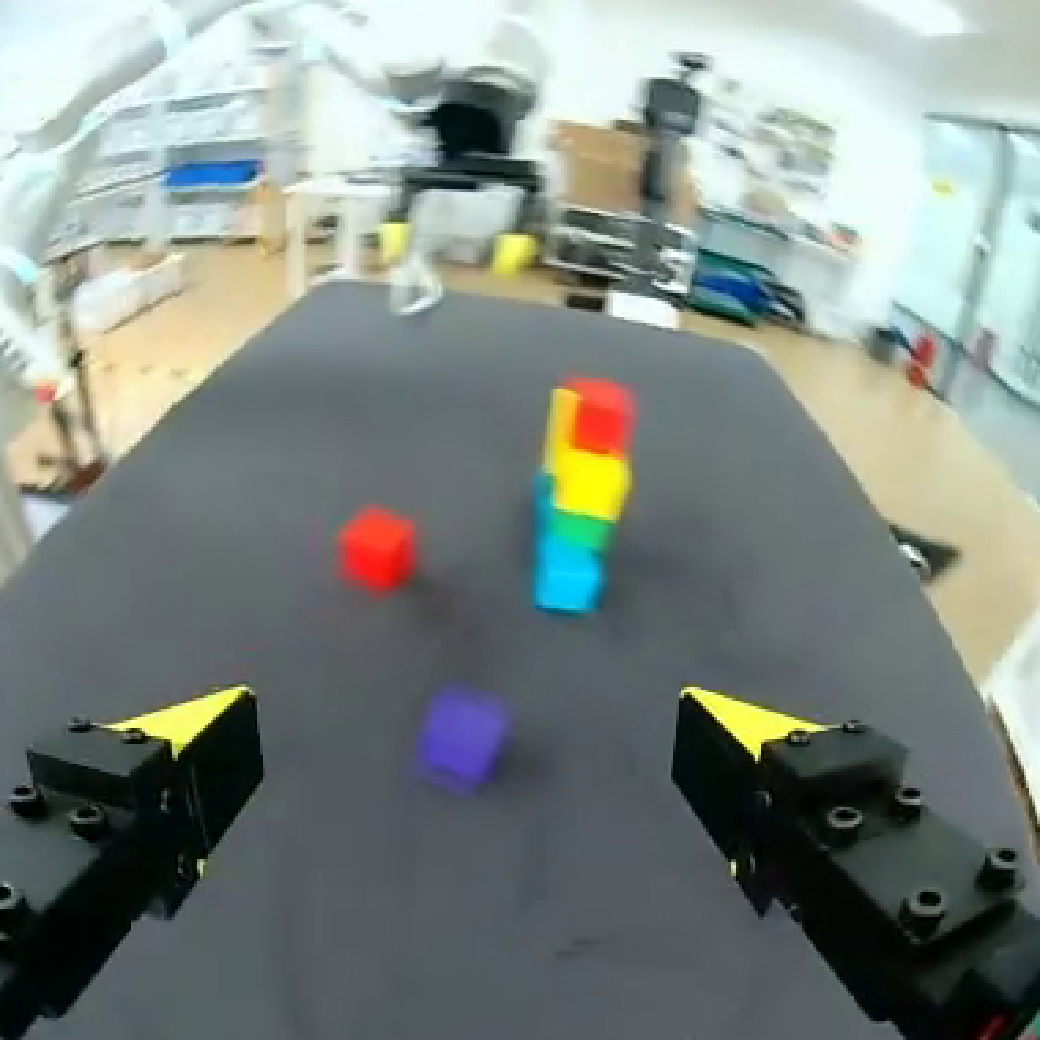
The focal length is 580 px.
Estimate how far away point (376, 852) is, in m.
0.202
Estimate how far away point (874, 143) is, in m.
3.267
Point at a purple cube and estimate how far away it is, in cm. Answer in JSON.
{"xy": [466, 721], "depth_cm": 23.1}
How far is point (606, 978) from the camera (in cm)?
16.3
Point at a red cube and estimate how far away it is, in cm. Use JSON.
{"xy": [376, 543], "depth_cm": 31.7}
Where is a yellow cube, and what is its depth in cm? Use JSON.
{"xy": [589, 480], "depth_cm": 30.8}
